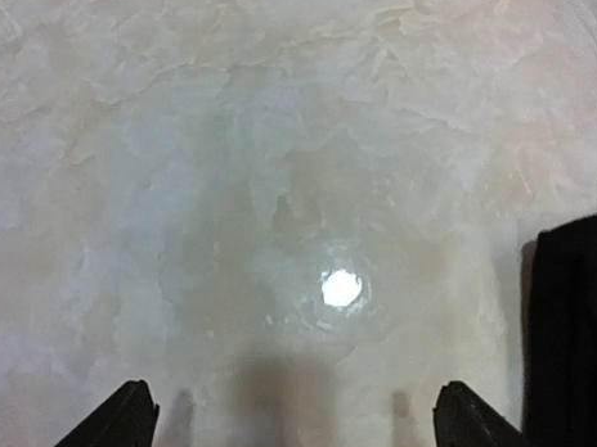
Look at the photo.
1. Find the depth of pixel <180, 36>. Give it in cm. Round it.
Roughly 19 cm.
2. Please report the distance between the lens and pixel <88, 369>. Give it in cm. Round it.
Roughly 15 cm.
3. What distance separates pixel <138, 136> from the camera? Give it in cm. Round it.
Roughly 18 cm.
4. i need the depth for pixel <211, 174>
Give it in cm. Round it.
Roughly 17 cm.
